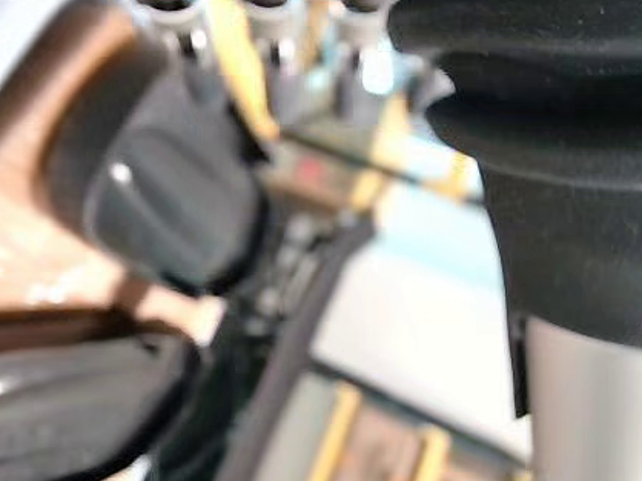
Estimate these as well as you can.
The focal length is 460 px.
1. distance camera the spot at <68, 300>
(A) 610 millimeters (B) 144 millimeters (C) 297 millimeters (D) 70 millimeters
C
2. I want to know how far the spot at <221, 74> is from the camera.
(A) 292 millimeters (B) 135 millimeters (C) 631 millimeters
B
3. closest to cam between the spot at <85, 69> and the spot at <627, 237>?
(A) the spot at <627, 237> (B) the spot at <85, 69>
A
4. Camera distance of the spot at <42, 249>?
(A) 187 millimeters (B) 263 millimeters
B
